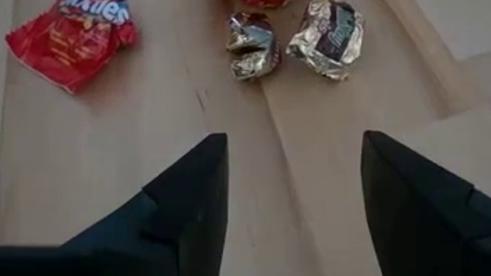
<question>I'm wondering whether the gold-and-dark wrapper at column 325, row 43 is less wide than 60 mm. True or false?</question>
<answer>true</answer>
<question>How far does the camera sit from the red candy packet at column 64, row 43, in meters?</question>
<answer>~0.254 m</answer>
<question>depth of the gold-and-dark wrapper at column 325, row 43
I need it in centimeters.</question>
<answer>~21.3 cm</answer>
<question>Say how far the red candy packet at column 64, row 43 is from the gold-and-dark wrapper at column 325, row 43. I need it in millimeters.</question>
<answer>~145 mm</answer>
